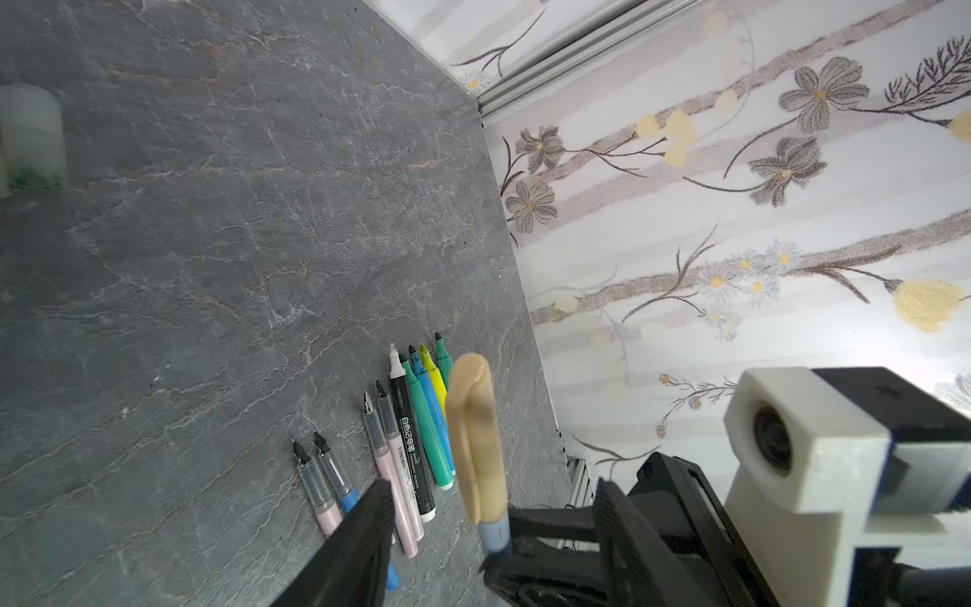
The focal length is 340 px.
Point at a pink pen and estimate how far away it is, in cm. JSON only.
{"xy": [372, 422], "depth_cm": 25.4}
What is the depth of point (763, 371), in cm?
11.1
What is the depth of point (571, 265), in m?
0.685
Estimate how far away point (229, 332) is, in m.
0.188
